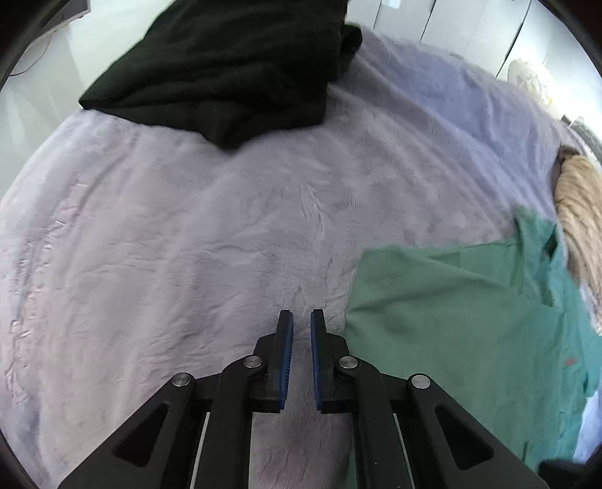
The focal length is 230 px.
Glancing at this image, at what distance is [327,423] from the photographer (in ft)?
0.344

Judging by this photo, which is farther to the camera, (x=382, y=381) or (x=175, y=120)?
(x=175, y=120)

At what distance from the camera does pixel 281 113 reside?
195 mm

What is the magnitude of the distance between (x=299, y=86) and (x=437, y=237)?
0.644 feet

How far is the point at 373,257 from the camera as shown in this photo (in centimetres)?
15.0

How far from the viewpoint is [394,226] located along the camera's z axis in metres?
0.169

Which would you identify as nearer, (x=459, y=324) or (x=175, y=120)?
(x=459, y=324)

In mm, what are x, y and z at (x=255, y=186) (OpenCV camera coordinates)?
(-35, -51, 168)

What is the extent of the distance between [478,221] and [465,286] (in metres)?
0.103

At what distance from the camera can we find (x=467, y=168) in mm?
231

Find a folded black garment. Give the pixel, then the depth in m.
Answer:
(226,64), 0.163 m

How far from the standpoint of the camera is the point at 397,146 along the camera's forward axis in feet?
0.697

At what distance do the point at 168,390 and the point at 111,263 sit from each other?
0.120m

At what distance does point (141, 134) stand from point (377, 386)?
0.298 metres

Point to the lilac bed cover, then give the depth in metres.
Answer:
[188,245], 0.139 metres

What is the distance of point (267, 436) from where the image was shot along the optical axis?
3.84 inches

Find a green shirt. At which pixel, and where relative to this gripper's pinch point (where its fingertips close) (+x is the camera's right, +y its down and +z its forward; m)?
[452,320], offset (0.105, 0.012, 0.000)

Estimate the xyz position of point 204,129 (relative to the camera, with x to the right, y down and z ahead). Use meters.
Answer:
(-0.090, -0.115, 0.179)

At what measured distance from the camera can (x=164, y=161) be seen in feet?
0.559

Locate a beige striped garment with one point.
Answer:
(576, 211)

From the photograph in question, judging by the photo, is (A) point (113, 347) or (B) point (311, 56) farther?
(B) point (311, 56)
